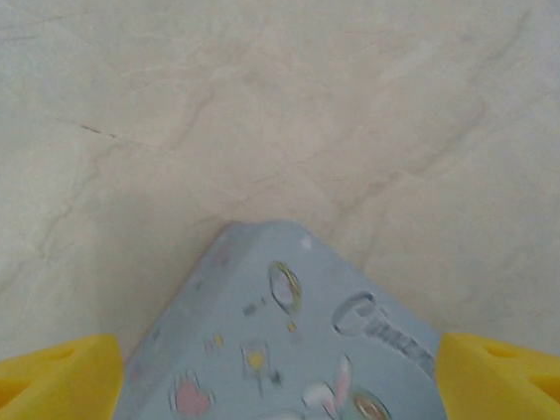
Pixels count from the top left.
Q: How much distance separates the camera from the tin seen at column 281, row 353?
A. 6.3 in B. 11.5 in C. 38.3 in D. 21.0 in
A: A
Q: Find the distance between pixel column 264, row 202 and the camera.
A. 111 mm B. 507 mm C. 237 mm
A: C
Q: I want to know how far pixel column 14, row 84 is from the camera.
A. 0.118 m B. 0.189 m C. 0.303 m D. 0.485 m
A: B
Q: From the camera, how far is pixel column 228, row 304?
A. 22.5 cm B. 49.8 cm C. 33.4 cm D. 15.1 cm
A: D
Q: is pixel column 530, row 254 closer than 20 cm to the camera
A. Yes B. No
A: B
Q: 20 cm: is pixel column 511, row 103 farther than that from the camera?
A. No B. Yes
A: B
